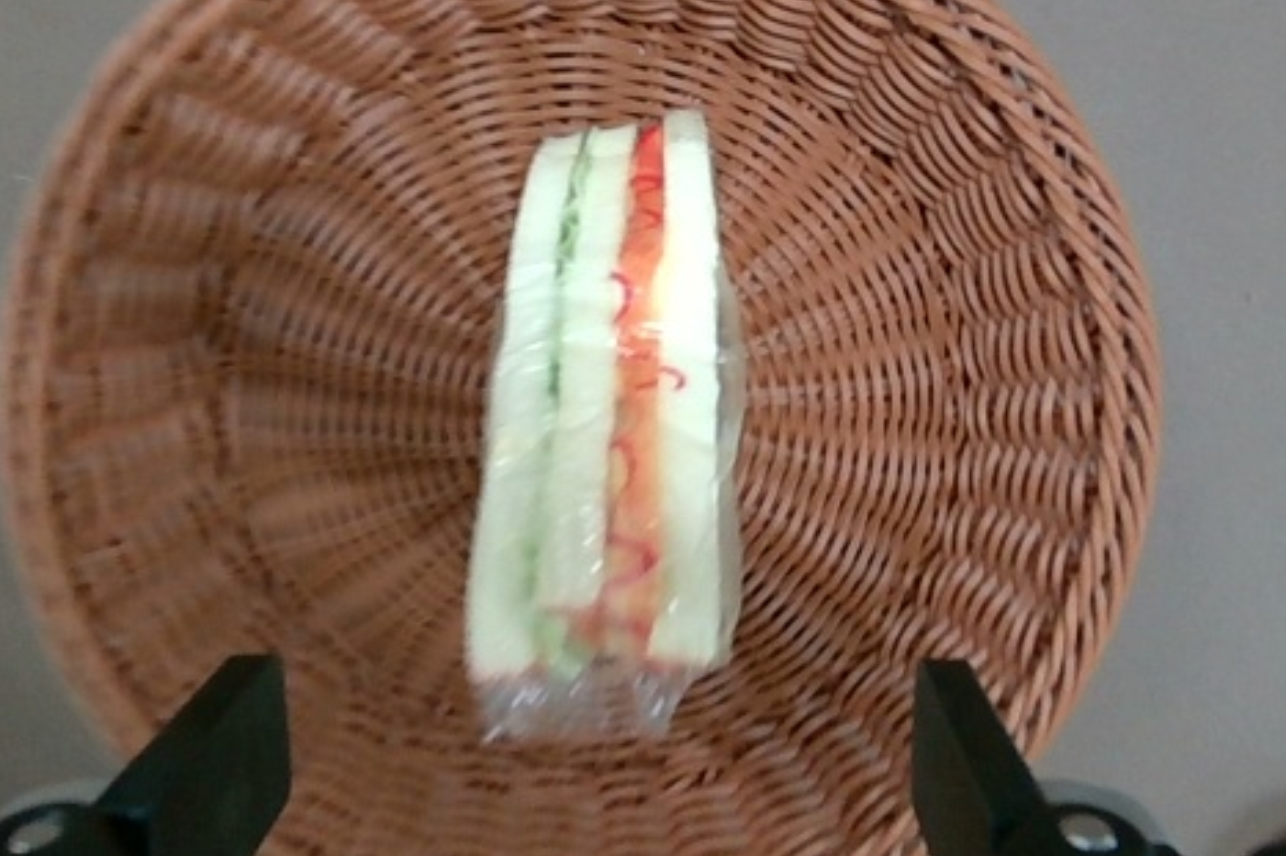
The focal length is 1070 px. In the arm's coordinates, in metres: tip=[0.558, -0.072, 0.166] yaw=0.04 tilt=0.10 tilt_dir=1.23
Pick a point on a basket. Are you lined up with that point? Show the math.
Basket: pixel (987, 210)
Where the gripper would land: (616, 582)
Offset right in the picture ~ 0.100 m
Offset up in the picture ~ 0.075 m
Picture right, in the arm's axes = (cos(yaw), sin(yaw)) = (cos(0.04), sin(0.04)) = (0.999, 0.040)
Picture up, in the arm's axes = (-sin(yaw), cos(yaw)) = (-0.040, 0.999)
Move = offset right * picture right + offset up * picture up = 0.100 * (0.999, 0.040) + 0.075 * (-0.040, 0.999) = (0.097, 0.079) m
Goal = tip + move = (0.558, -0.072) + (0.097, 0.079) = (0.655, 0.007) m
Length of the move = sqrt(0.097**2 + 0.079**2) = 0.125 m
Lined up (within 0.02 m)? 0.125 >= 0.02, so no
